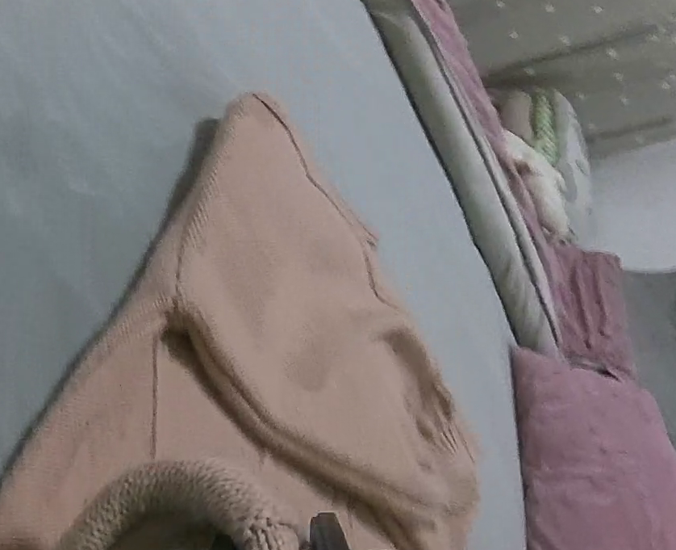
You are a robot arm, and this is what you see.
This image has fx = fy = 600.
I need to know if the surface at <574, 91> is closer than 4 meters to the camera. Yes
Of the surface at <612, 42> and the surface at <488, 484>, which has the smaller depth? The surface at <488, 484>
Which object has the greater depth, the surface at <585, 49> or the surface at <223, 86>? The surface at <585, 49>
What is the depth value of the surface at <452, 547>? Approximately 0.46 meters
How far do you reckon the surface at <585, 49> is from the surface at <612, 42>? Approximately 0.13 meters
Give me the range from the camera to the surface at <556, 102>. Approximately 2.22 meters
Say how far the surface at <574, 91> is from the surface at <452, 547>. Approximately 2.39 meters
Using depth, how far is the surface at <223, 86> from the surface at <556, 102>? Approximately 2.14 meters
